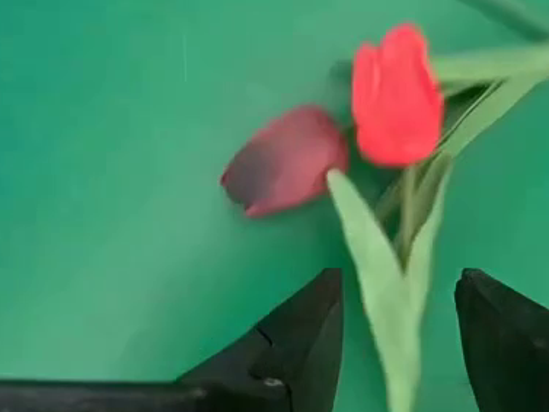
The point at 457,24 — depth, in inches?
~7.6 in.
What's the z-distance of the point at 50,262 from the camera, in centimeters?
~18.6 cm.
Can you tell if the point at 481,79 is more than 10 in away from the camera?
No.
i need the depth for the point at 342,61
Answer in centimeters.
~19.1 cm.
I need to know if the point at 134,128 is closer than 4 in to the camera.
No.
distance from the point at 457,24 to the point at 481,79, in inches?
~1.5 in.
